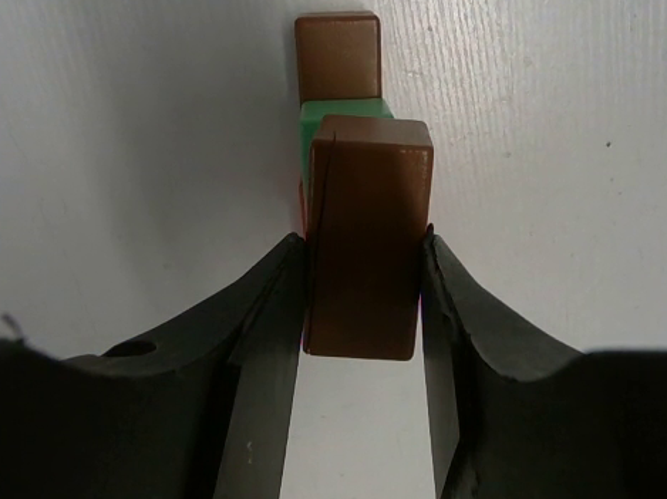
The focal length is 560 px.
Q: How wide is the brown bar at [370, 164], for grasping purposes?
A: About 2.8 cm.
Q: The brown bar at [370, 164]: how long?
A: About 6.2 cm.
